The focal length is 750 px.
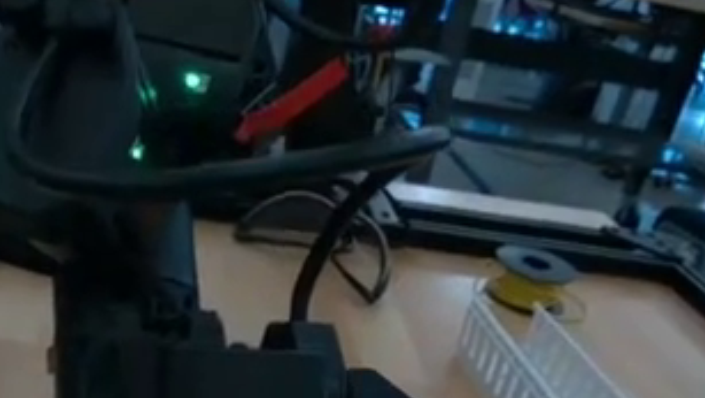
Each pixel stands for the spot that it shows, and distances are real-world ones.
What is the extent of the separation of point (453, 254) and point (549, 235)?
14.2cm

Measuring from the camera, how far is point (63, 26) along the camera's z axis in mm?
218

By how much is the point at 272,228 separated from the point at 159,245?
43.3 cm

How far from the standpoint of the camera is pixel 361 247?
0.703 metres

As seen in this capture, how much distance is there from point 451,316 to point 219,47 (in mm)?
417

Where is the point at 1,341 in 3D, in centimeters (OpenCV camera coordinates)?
(-22.2, 8.9, 44.2)

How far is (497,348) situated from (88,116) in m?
0.362

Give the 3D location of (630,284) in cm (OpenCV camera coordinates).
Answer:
(28.3, 9.0, 80.8)

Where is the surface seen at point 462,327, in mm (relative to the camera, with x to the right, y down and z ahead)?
(80, 96, 562)

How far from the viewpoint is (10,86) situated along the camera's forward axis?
0.223m

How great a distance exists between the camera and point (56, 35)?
0.725 feet

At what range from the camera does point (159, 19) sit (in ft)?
0.819

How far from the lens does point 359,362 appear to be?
0.524m

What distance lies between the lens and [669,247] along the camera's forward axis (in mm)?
885

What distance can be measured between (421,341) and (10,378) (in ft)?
0.980

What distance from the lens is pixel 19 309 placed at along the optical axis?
482mm

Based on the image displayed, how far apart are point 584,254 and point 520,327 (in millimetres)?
203

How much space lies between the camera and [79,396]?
0.792 feet
